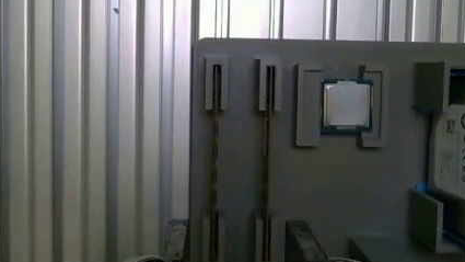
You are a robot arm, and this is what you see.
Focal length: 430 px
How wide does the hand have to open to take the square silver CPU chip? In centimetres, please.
roughly 3.4 cm

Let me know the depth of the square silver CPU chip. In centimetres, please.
roughly 30.0 cm

